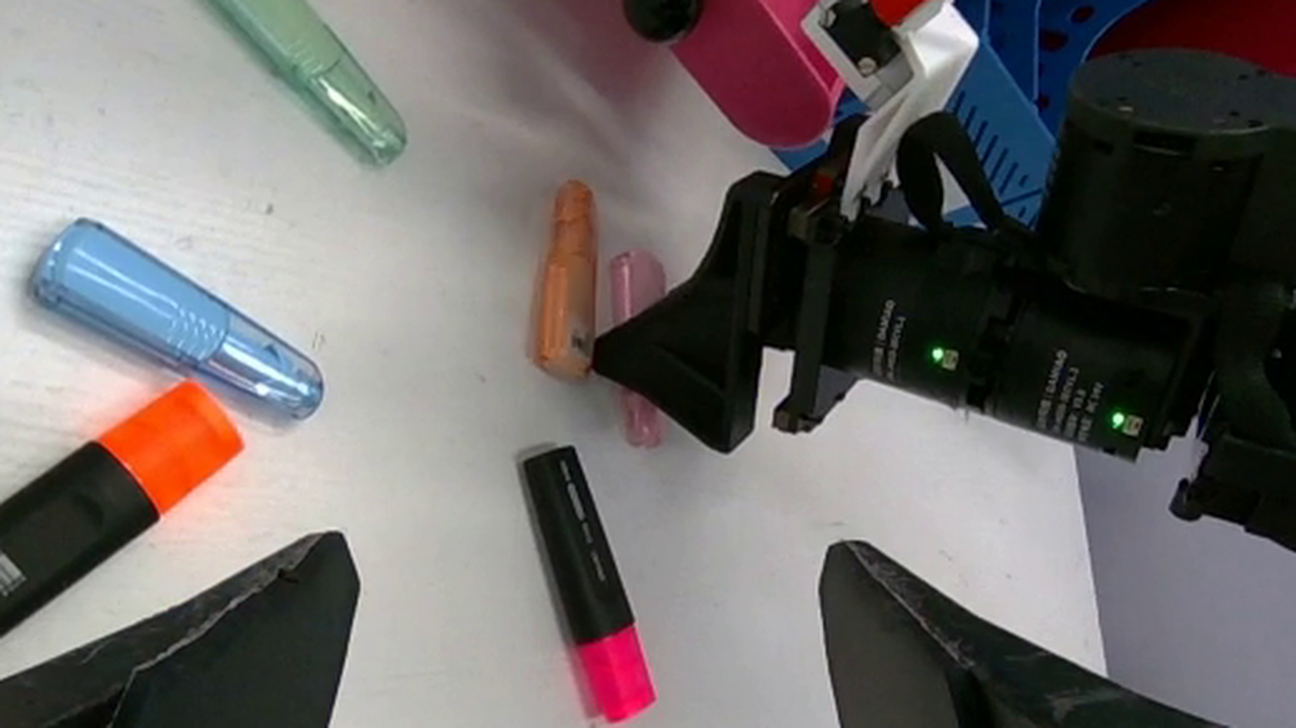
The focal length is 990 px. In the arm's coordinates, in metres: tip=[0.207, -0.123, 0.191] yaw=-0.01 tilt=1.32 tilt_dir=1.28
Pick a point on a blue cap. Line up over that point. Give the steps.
Blue cap: pixel (176, 316)
Going straight down, the gripper lands at: (135, 644)
Offset right in the picture ≈ -0.009 m (as if seen from straight overhead; perspective puts the point's pixel right of the landing spot)
Offset up in the picture ≈ 0.089 m
Picture right, in the arm's axes = (cos(yaw), sin(yaw)) = (cos(-0.01), sin(-0.01)) = (1.000, -0.010)
Picture up, in the arm's axes = (-sin(yaw), cos(yaw)) = (0.010, 1.000)
Move = offset right * picture right + offset up * picture up = -0.009 * (1.000, -0.010) + 0.089 * (0.010, 1.000) = (-0.008, 0.089) m
Goal = tip + move = (0.207, -0.123) + (-0.008, 0.089) = (0.199, -0.034) m
Distance to move = sqrt((-0.008)^2 + 0.089^2) = 0.089 m
Lined up before moving (within 0.02 m)? 0.089 >= 0.02, so no
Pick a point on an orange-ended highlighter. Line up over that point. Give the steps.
Orange-ended highlighter: pixel (36, 536)
Going straight down, the gripper lands at: (135, 644)
Offset right in the picture ≈ -0.033 m
Offset up in the picture ≈ 0.022 m
Picture right, in the arm's axes = (cos(yaw), sin(yaw)) = (cos(-0.01), sin(-0.01)) = (1.000, -0.010)
Picture up, in the arm's axes = (-sin(yaw), cos(yaw)) = (0.010, 1.000)
Move = offset right * picture right + offset up * picture up = -0.033 * (1.000, -0.010) + 0.022 * (0.010, 1.000) = (-0.033, 0.022) m
Goal = tip + move = (0.207, -0.123) + (-0.033, 0.022) = (0.174, -0.101) m
Distance to move = sqrt((-0.033)^2 + 0.022^2) = 0.040 m
Lined up before moving (within 0.02 m)? 0.040 >= 0.02, so no
